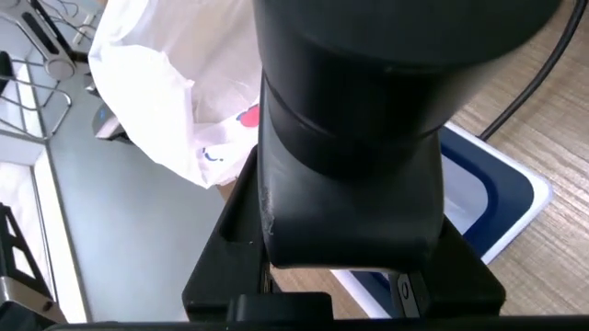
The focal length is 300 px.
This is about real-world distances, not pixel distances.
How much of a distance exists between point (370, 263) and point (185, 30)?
334 mm

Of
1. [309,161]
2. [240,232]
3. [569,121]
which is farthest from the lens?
[569,121]

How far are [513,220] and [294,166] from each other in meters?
0.110

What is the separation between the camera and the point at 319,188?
67mm

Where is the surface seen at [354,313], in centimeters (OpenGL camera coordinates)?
(4.4, -10.6, -21.2)

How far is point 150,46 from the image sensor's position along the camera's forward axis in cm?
31.7

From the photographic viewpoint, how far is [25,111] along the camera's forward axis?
2510 mm

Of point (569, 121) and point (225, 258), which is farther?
point (569, 121)

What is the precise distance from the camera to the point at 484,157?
139 mm

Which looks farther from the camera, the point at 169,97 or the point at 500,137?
the point at 169,97

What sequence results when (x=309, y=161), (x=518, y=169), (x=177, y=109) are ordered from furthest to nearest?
(x=177, y=109)
(x=518, y=169)
(x=309, y=161)

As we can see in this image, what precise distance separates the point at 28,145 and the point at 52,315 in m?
2.569

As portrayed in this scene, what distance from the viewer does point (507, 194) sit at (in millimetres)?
129

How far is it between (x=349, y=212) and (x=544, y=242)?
6.82 inches

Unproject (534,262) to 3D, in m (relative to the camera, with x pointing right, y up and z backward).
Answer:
(0.139, -0.057, -0.172)

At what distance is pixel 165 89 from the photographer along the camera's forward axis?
0.918 feet

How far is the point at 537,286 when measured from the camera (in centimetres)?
16.9

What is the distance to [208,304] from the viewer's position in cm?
7.0

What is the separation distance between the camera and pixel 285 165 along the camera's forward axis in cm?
6.8

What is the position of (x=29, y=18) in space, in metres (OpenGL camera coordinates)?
(-1.086, 0.603, -1.236)

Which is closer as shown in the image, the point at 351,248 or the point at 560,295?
the point at 351,248

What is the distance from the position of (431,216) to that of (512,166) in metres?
0.090

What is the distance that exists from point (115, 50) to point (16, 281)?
40.4 cm
